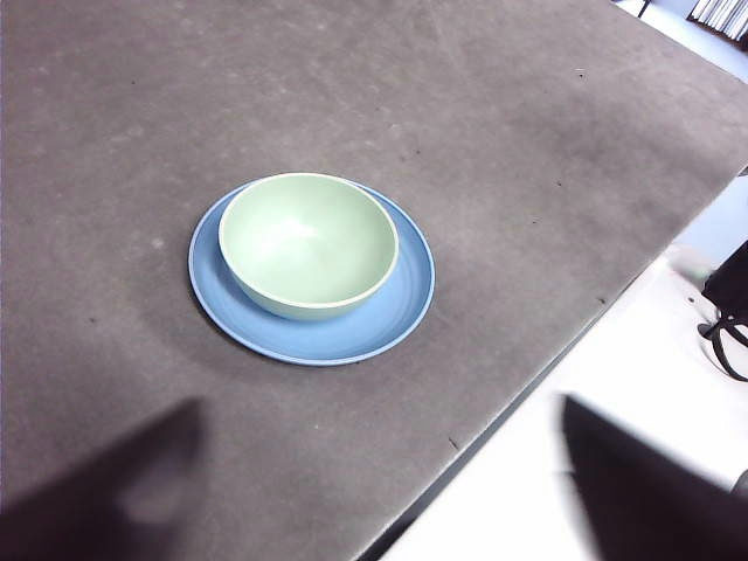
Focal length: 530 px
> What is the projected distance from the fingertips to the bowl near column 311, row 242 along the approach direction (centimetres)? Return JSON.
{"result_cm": 34.1}
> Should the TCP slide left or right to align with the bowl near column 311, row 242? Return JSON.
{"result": "left"}
